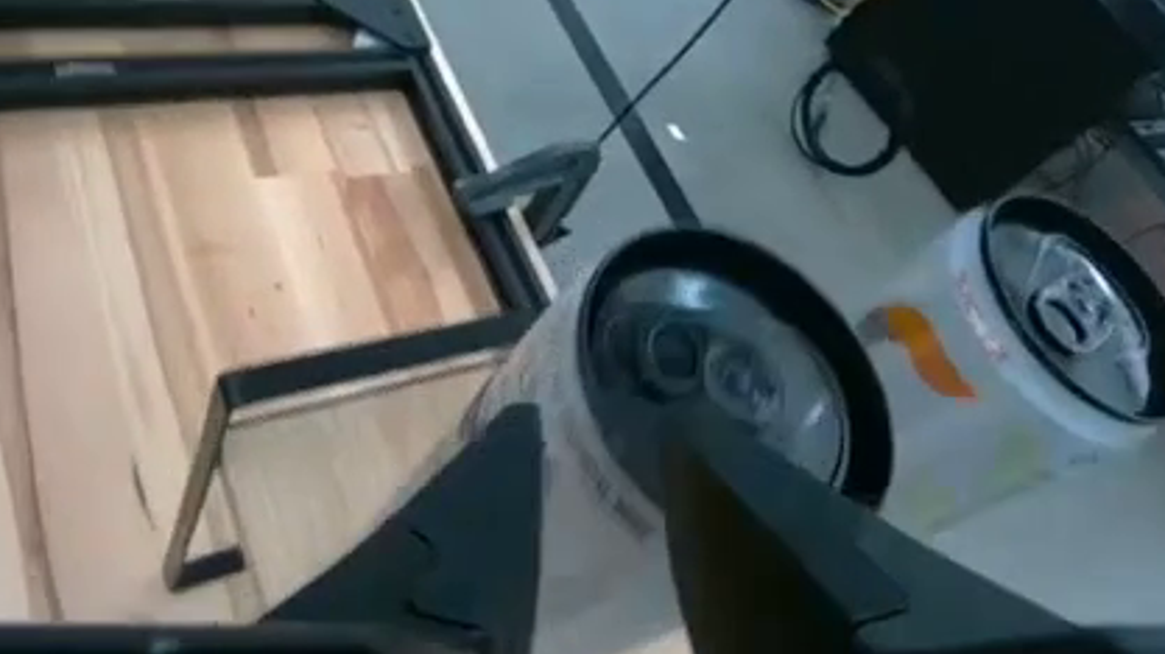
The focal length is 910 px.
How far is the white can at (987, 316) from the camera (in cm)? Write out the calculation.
True size: about 5.3 cm
Opposite edges: (950, 227), (1055, 474)
Size in the image = sqrt((1055 - 950)^2 + (474 - 227)^2) = 268 px
Depth = focal length * true size / size in the image = 910 * 5.3 / 268 = 18.0 cm
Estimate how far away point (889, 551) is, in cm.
6.8
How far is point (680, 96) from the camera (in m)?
2.066
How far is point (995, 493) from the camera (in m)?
0.191
